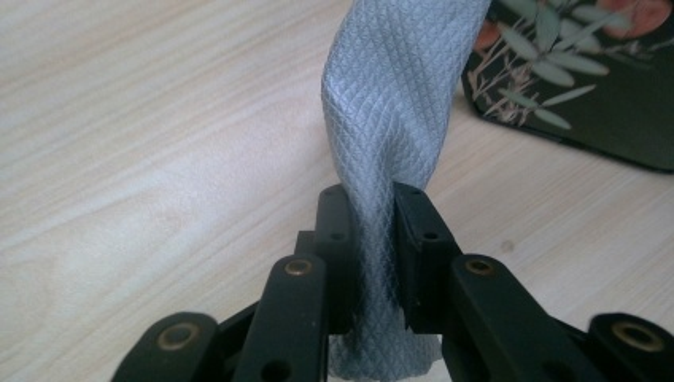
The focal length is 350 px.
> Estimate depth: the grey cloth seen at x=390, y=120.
0.092 metres from the camera.
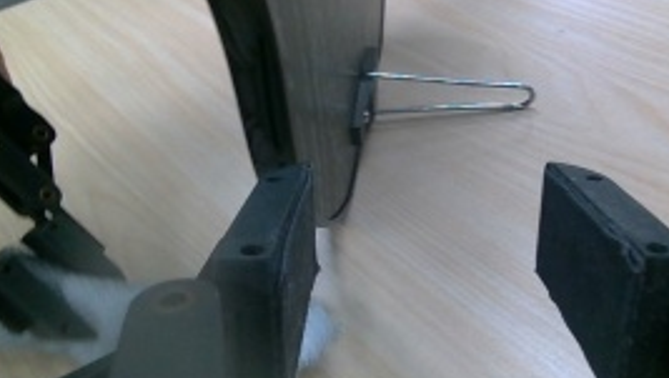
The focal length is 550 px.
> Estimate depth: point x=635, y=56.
0.230 metres from the camera.
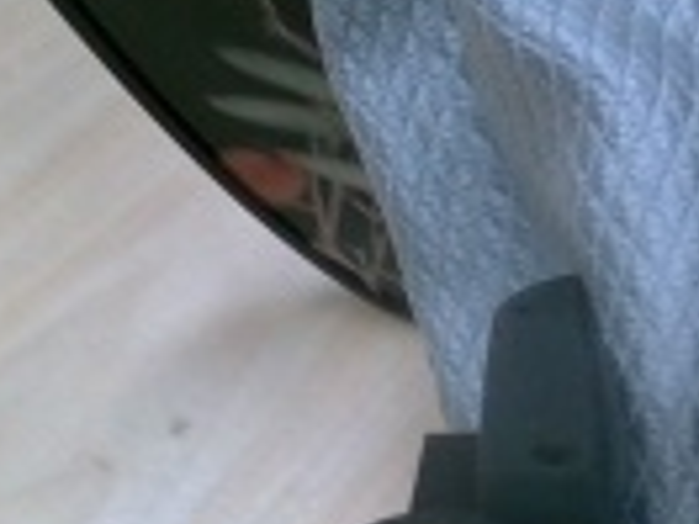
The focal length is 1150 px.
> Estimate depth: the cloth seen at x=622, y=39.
0.088 metres from the camera.
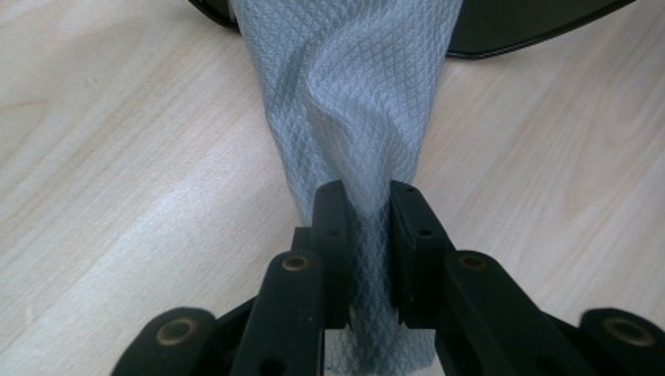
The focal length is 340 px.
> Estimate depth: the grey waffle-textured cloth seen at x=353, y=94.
0.091 metres from the camera.
